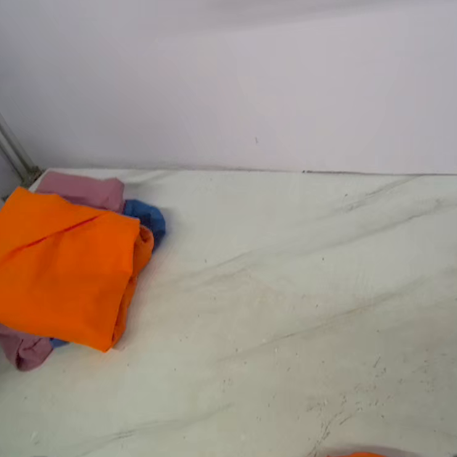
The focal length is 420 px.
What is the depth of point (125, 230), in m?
0.51
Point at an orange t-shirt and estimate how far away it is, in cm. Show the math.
Position in the image: (57, 260)
Opposite edges: (31, 334), (69, 203)
Apparent size = sqrt((69 - 31)**2 + (334 - 203)**2) = 136 px
True size ~ 15.7 cm
Depth = focal length * true size / apparent size = 420 * 15.7 / 136 = 48.5 cm
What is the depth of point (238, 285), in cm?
49.8
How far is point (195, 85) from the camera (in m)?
0.58
